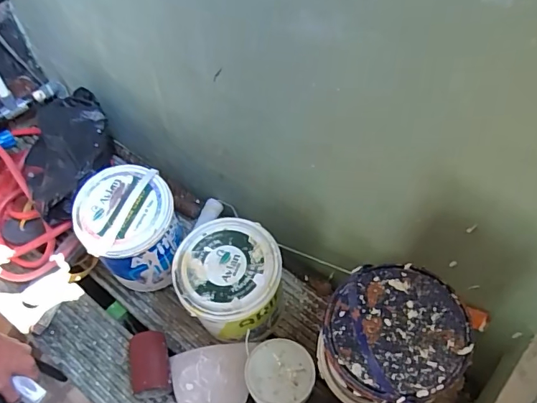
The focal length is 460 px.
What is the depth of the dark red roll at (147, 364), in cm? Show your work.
Endpoints: (146, 330), (151, 397)
Physical size ~ 12.6 cm
Size in the image = sqrt((151 - 146)**2 + (397 - 330)**2) = 67 px
Distance from the camera = focal length * physical size / size in the image = 460 * 12.6 / 67 = 86.5 cm
